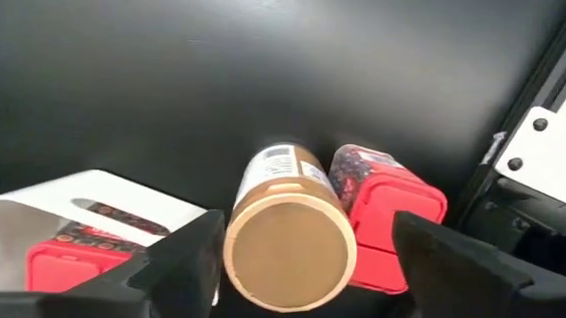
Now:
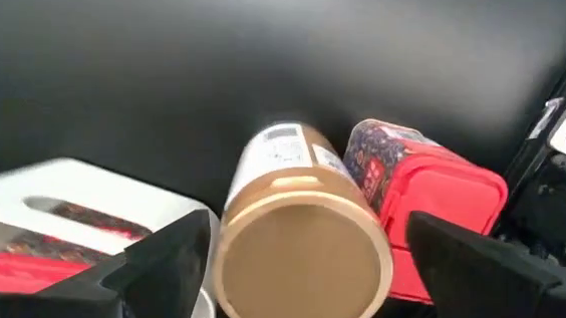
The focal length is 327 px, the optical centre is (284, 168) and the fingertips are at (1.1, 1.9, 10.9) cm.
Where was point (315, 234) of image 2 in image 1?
[300, 225]
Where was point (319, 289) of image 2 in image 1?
[303, 267]
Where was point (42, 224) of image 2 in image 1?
[84, 218]
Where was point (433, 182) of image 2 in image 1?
[389, 194]
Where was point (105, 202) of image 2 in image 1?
[131, 205]
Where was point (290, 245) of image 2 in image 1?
[282, 233]
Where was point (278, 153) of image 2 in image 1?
[274, 167]
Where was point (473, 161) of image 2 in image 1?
[426, 180]
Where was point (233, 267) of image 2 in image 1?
[240, 249]
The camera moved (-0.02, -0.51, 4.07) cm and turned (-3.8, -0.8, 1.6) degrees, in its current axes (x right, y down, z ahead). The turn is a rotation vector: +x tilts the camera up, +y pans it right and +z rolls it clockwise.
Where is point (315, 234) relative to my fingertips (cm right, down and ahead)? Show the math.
Same point in image 1: (300, 225)
Lens distortion: small
Corrected for the turn = (300, 225) rotated by (3.8, 0.8, -1.6) degrees = (306, 202)
Disparity in y = 202 - 234 = -32 px
Pixels from centre = 202 - 168 = 34 px
Depth = (focal length * move down - pixels from centre * move ahead) / disparity = (327 * (-0.51) - 34 * 4.07) / (-32) = (-166.77 - 138.38) / (-32) = -305.15 / (-32) = 9.5 cm
Right of the camera = (x - centre x) * depth / focal length = (315 - 284) * 9.5 / 327 = 0.9 cm
Down from the camera = (y - centre y) * depth / focal length = (234 - 168) * 9.5 / 327 = 1.9 cm
Offset = (right, down, depth) - fingertips = (0.9, 1.9, 9.5) - (1.1, 1.9, 10.9) = (-0.2, 0.0, -1.4) cm
Between the fingers? yes
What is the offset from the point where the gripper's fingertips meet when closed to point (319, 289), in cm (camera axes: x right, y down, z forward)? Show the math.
Same point in image 1: (303, 267)
Lens distortion: small
Corrected for the turn = (303, 267) rotated by (3.8, 0.8, -1.6) degrees = (310, 243)
Disparity in y = 243 - 289 = -46 px
Pixels from centre = 243 - 168 = 75 px
Depth = (focal length * move down - pixels from centre * move ahead) / disparity = (327 * (-0.51) - 75 * 4.07) / (-46) = (-166.77 - 305.25) / (-46) = -472.02 / (-46) = 10.3 cm
Right of the camera = (x - centre x) * depth / focal length = (319 - 284) * 10.3 / 327 = 1.1 cm
Down from the camera = (y - centre y) * depth / focal length = (289 - 168) * 10.3 / 327 = 3.8 cm
Offset = (right, down, depth) - fingertips = (1.1, 3.8, 10.3) - (1.1, 1.9, 10.9) = (0.0, 1.9, -0.6) cm
Between the fingers? maybe
